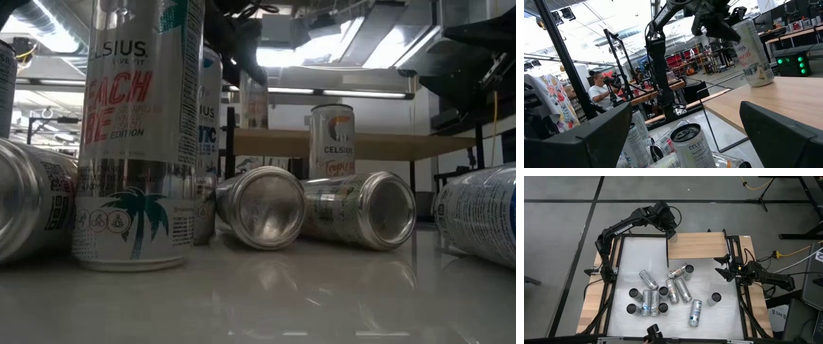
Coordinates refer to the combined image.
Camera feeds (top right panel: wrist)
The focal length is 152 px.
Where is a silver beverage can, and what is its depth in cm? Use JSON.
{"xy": [752, 52], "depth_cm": 34.6}
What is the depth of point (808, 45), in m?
2.97
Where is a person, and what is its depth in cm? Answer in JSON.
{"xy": [599, 91], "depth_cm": 240.9}
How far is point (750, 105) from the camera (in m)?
0.10
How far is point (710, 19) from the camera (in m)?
0.35
